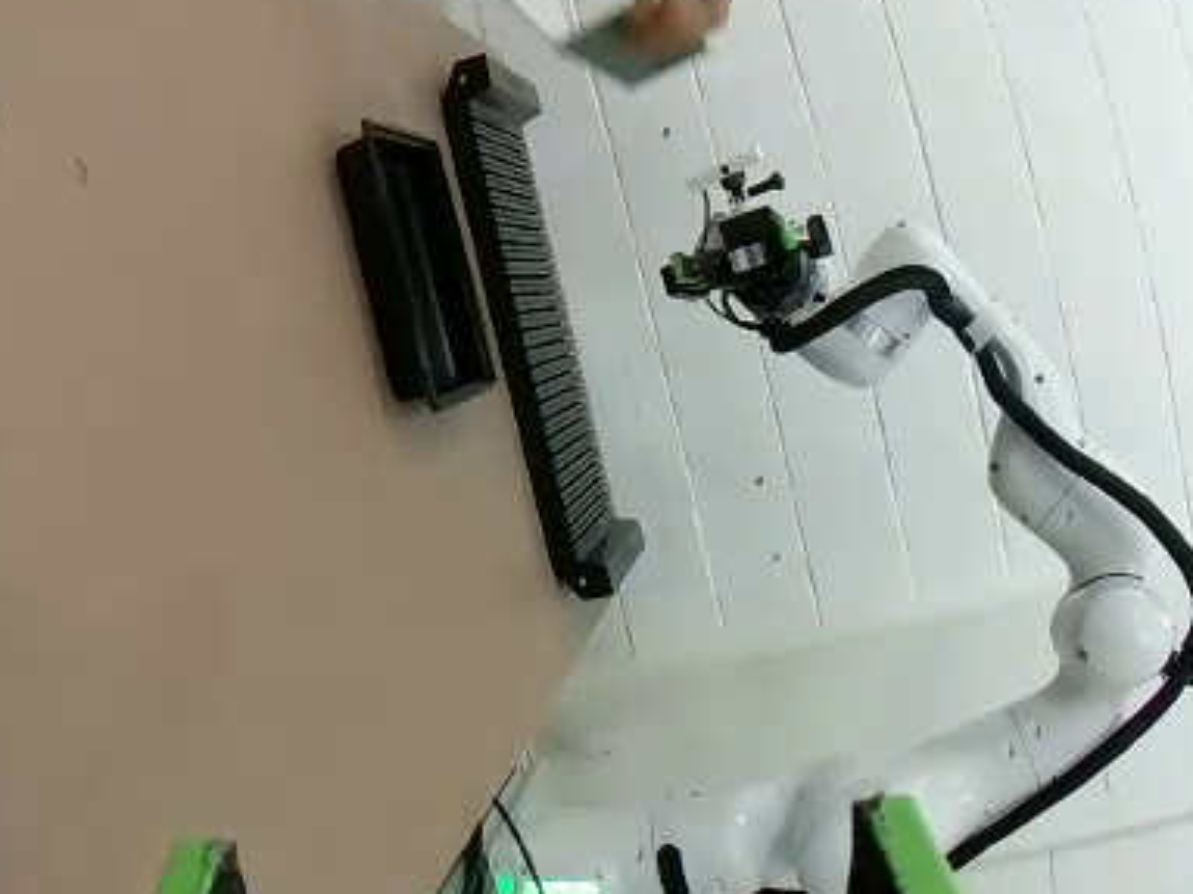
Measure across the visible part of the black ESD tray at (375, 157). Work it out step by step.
Real span ≈ 19.1 cm
Edges: (381, 125), (448, 404)
Span in pixels = √((448 − 381)² + (404 − 125)²) = 287 px
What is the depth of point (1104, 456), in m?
2.01
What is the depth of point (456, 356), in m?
0.79
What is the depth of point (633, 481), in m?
2.17
